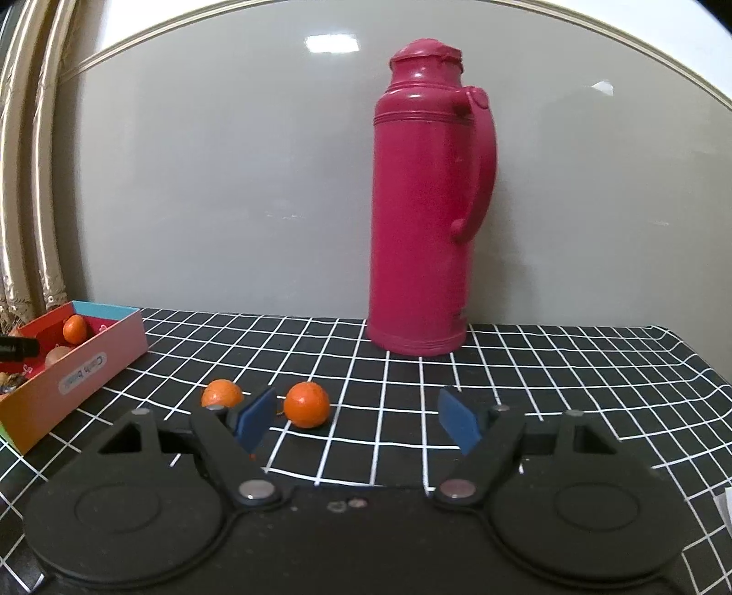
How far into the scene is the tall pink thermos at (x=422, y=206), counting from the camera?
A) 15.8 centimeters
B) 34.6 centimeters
B
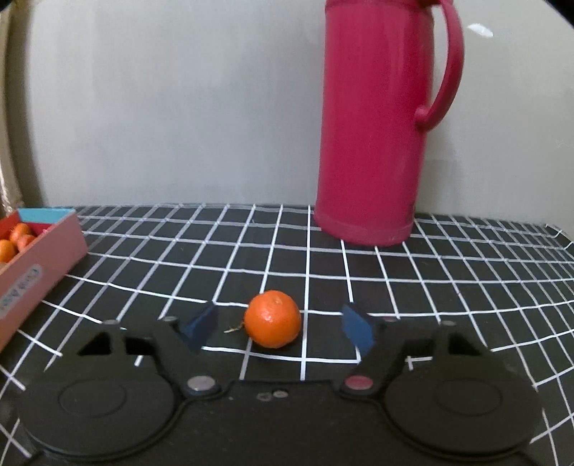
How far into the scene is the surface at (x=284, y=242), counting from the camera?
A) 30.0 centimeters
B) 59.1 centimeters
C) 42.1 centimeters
A
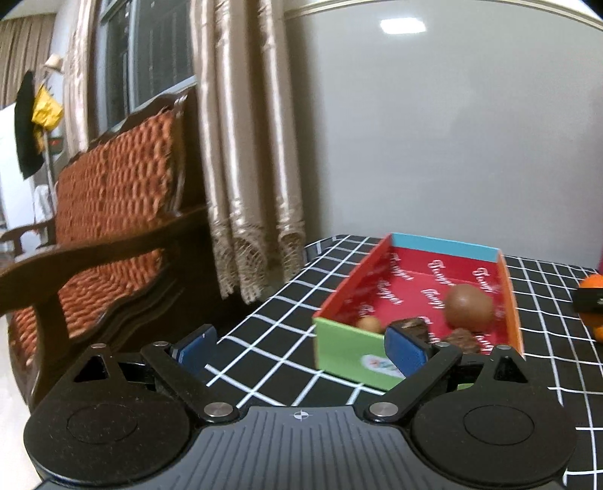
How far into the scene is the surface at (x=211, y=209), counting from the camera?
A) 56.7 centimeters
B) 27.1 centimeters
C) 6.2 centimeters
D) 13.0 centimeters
A
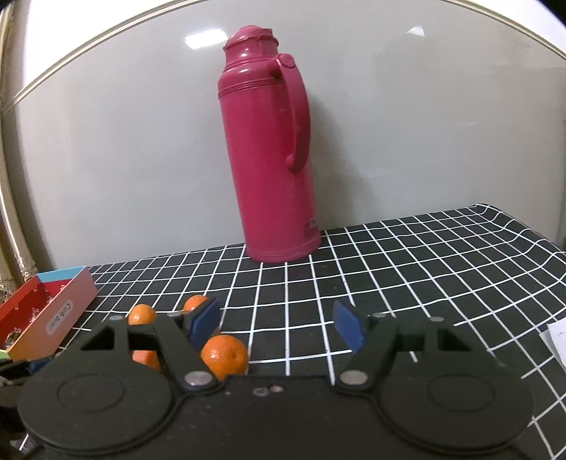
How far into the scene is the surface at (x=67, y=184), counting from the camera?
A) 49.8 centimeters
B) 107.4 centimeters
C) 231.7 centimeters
A
